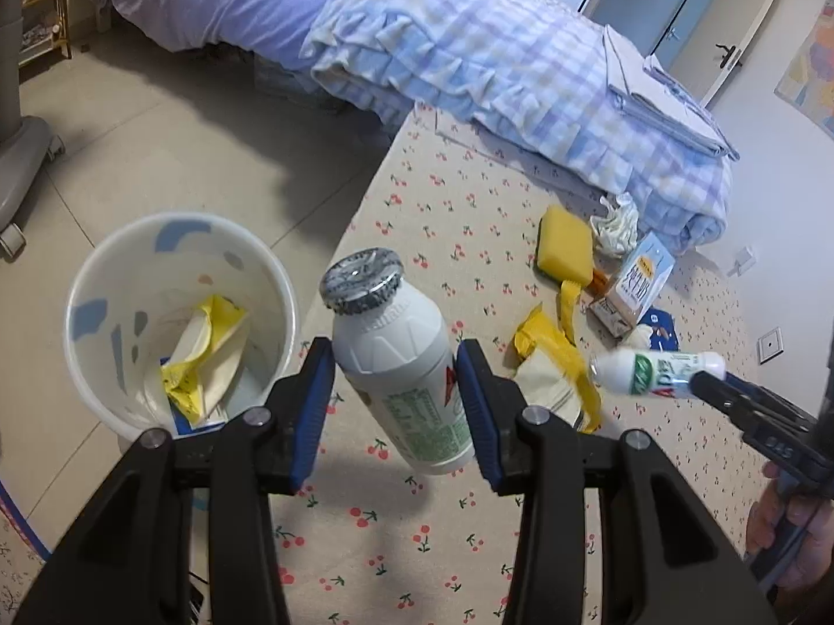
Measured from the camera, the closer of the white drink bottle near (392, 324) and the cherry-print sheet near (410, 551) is the white drink bottle.
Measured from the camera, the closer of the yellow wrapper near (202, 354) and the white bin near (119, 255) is the white bin.
